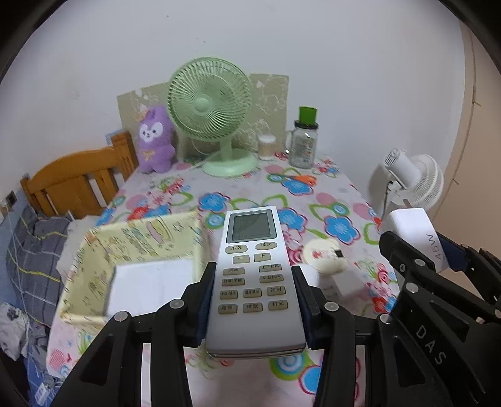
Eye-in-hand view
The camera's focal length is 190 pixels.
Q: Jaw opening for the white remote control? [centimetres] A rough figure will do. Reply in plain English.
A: My estimate is 4 centimeters.
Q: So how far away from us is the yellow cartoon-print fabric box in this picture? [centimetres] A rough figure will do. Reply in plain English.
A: The yellow cartoon-print fabric box sits about 26 centimeters away.
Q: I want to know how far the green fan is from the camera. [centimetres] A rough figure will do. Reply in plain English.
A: I'd say 34 centimeters.
